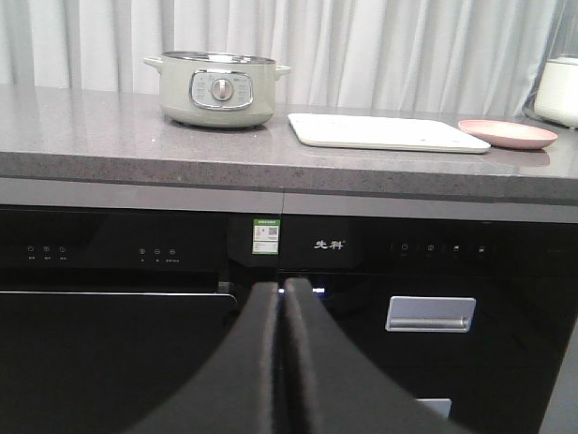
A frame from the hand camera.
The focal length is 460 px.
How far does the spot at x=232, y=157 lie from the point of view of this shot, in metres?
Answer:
0.741 metres
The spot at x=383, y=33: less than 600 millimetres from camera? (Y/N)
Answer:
N
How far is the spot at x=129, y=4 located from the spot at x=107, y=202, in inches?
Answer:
28.5 inches
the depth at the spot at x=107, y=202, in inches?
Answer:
28.7 inches
